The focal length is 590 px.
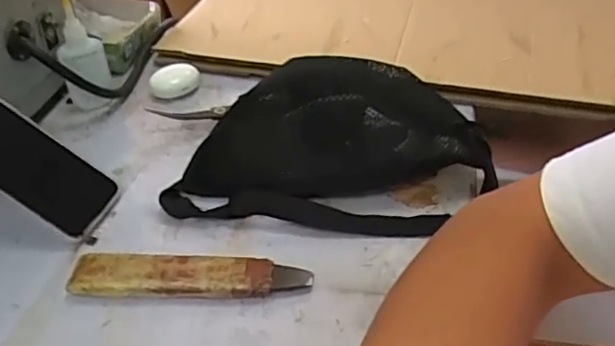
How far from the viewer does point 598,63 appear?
66.2 centimetres

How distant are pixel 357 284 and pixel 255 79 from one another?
31.8cm

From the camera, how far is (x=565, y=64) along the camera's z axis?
66.3cm

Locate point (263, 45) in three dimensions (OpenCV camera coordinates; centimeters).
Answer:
(-5.4, -15.7, 72.5)

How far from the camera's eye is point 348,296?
0.46 meters

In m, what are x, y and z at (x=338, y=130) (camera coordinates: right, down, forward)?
(0.028, -0.038, 0.526)

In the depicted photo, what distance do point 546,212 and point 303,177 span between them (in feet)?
0.80

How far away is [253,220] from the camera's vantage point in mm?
524

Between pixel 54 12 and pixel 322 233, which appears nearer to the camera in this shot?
pixel 322 233

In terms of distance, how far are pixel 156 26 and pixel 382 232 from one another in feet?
1.41

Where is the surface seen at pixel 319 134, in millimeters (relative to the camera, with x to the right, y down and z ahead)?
(11, -34, 526)

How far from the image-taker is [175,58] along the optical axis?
2.315 ft

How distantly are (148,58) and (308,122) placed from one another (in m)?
0.29

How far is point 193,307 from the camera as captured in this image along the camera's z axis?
0.46 meters

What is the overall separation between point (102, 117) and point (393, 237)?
357mm

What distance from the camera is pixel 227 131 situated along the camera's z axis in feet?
1.74

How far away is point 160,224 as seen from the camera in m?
0.53

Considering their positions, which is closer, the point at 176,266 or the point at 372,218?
the point at 176,266

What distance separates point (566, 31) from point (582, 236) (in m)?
0.49

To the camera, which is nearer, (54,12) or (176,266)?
(176,266)

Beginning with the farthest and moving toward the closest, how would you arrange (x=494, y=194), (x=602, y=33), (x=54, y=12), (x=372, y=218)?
(x=602, y=33) → (x=54, y=12) → (x=372, y=218) → (x=494, y=194)

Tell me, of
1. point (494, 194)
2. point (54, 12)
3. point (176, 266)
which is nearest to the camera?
point (494, 194)

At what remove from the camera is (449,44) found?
0.71 meters
